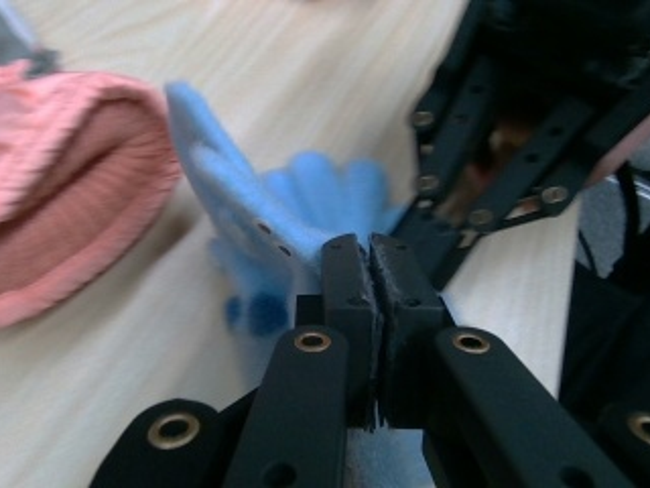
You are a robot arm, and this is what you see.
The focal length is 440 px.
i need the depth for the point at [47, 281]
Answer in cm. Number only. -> 13.9
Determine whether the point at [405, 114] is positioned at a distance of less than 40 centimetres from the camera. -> Yep
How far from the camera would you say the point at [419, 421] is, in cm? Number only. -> 7.9
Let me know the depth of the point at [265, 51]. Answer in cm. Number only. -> 24.4
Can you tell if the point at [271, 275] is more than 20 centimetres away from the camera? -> Nope
